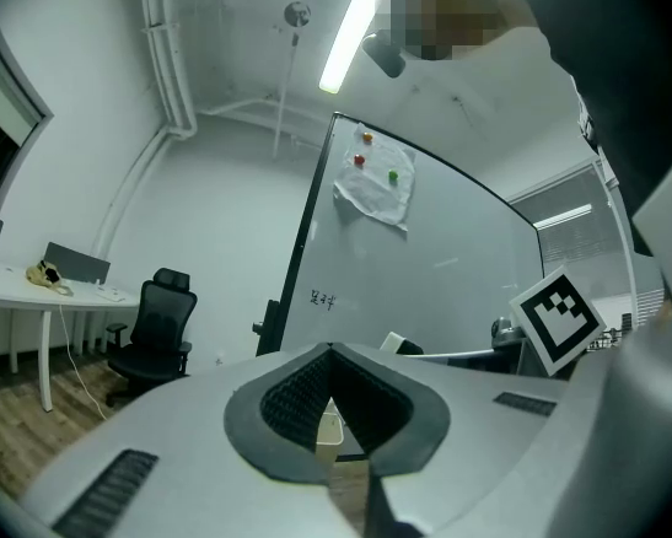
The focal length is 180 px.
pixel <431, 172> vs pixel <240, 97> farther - pixel <240, 97>
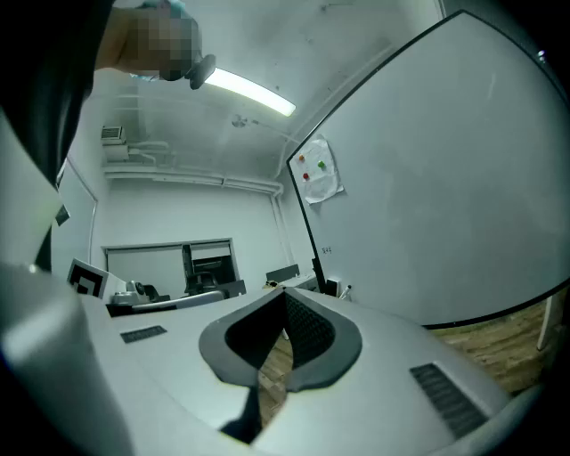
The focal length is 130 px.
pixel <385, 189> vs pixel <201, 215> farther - pixel <201, 215>
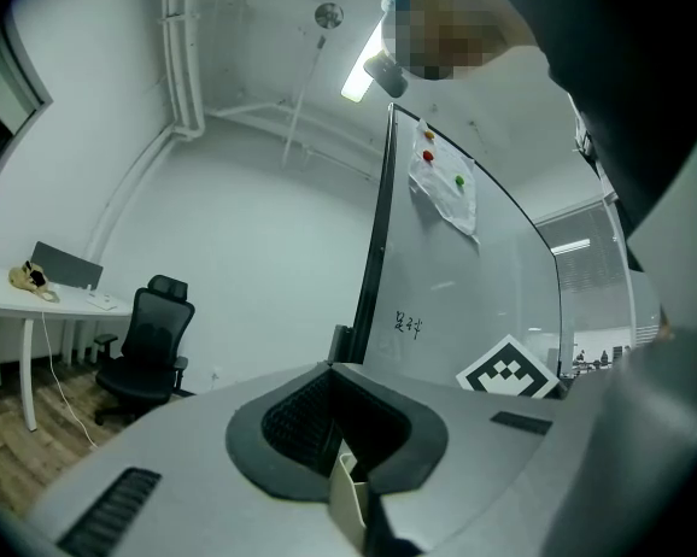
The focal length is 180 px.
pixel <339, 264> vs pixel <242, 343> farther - pixel <339, 264>
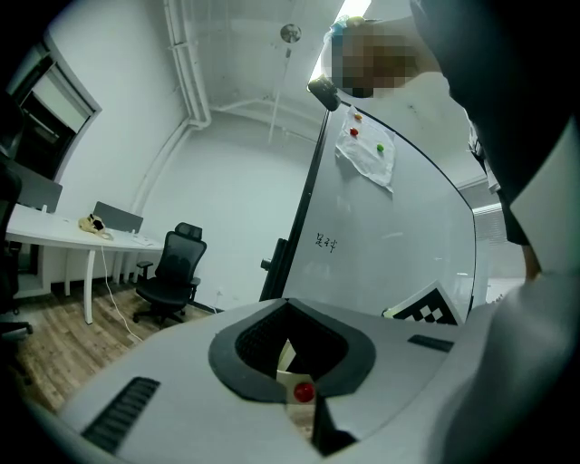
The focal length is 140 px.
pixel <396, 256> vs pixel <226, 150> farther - pixel <226, 150>
